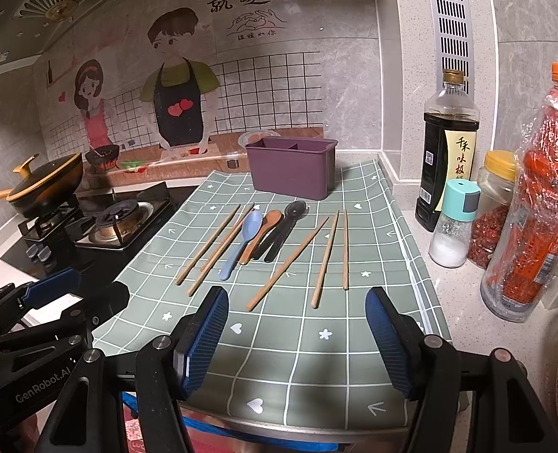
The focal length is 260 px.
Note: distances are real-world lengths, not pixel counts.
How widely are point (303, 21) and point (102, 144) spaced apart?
772 mm

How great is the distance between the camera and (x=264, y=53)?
20.56 inches

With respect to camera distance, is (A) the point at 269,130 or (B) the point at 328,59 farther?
(A) the point at 269,130

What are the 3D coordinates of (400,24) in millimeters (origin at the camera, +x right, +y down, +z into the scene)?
(191, -329, 287)

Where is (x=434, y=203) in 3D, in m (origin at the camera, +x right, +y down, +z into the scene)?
(0.245, -0.037, 0.356)

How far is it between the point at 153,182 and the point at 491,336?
35.30 inches

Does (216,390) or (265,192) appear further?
(265,192)

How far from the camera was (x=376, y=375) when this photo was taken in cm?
19.0

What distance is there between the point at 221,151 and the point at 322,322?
56.3 centimetres

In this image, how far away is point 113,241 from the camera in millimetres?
461

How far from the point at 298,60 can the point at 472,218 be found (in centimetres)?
50.5

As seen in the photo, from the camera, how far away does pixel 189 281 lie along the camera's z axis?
0.354 metres

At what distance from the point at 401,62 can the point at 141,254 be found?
55.6cm

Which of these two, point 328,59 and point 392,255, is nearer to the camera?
point 392,255

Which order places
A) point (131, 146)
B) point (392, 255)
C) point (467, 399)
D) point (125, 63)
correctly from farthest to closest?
point (131, 146), point (125, 63), point (392, 255), point (467, 399)

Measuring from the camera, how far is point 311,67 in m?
0.524

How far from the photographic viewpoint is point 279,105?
0.590 m

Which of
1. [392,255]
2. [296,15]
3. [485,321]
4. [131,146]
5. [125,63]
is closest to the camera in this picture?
[485,321]

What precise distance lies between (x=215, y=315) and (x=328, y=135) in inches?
23.25

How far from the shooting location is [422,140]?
387mm

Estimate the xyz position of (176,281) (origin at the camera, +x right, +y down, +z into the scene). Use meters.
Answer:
(-0.150, 0.080, 0.347)

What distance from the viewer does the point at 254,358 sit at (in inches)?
9.34

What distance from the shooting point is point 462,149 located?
299 millimetres
